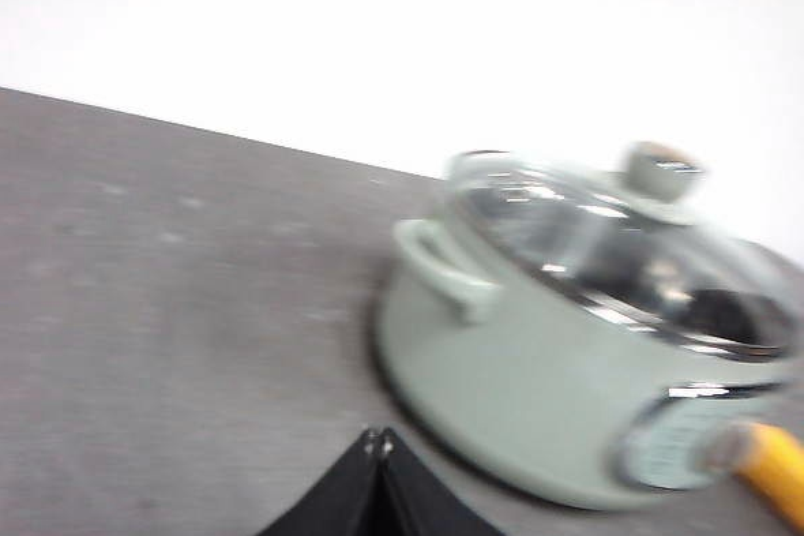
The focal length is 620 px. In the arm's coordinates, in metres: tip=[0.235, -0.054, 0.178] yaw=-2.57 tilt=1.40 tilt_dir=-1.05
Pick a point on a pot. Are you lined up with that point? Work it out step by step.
Pot: at (593, 344)
Where the gripper would land if lowered straight down: below the picture
Offset right in the picture ~ 0.121 m
Offset up in the picture ~ 0.154 m
Picture right, in the arm's axes = (cos(yaw), sin(yaw)) = (cos(-2.57), sin(-2.57)) = (-0.841, -0.541)
Picture up, in the arm's axes = (-sin(yaw), cos(yaw)) = (0.541, -0.841)
Move = offset right * picture right + offset up * picture up = 0.121 * (-0.841, -0.541) + 0.154 * (0.541, -0.841) = (-0.018, -0.195) m
Goal = tip + move = (0.235, -0.054) + (-0.018, -0.195) = (0.217, -0.249) m
Distance to move = sqrt((-0.018)**2 + (-0.195)**2) = 0.196 m
Lined up (within 0.02 m)? 0.196 >= 0.02, so no
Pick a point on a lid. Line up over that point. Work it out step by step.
Lid: at (724, 289)
Where the gripper would land if lowered straight down: below the picture
Offset right in the picture ~ 0.264 m
Offset up in the picture ~ 0.287 m
Picture right, in the arm's axes = (cos(yaw), sin(yaw)) = (cos(-2.57), sin(-2.57)) = (-0.841, -0.541)
Picture up, in the arm's axes = (-sin(yaw), cos(yaw)) = (0.541, -0.841)
Move = offset right * picture right + offset up * picture up = 0.264 * (-0.841, -0.541) + 0.287 * (0.541, -0.841) = (-0.067, -0.384) m
Goal = tip + move = (0.235, -0.054) + (-0.067, -0.384) = (0.168, -0.438) m
Distance to move = sqrt((-0.067)**2 + (-0.384)**2) = 0.390 m
Lined up already (within 0.02 m)? 0.390 >= 0.02, so no
